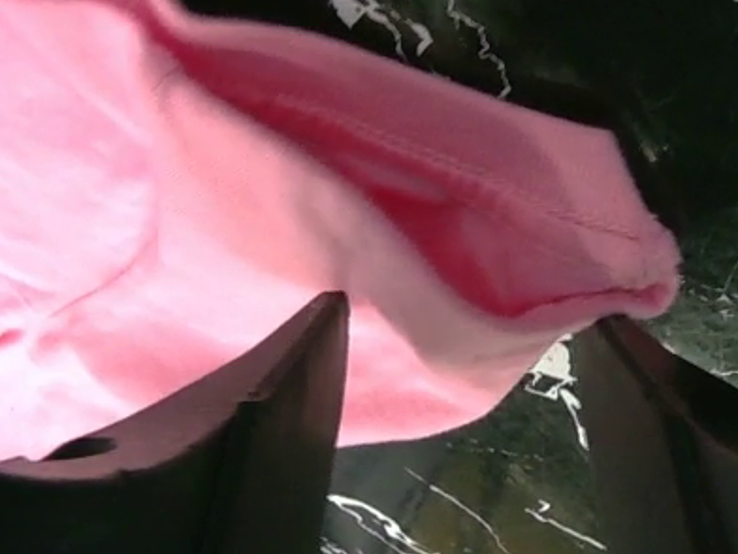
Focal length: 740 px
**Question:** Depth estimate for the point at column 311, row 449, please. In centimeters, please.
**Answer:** Approximately 12.4 centimeters.

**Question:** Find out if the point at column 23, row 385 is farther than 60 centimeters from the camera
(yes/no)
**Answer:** No.

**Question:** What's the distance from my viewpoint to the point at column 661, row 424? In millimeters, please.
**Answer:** Approximately 85 millimeters.

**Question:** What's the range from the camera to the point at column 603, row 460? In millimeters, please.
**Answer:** Approximately 123 millimeters.

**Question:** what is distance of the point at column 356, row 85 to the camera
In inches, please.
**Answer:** Approximately 5.0 inches.

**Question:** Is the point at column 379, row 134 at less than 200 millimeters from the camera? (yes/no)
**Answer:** Yes.

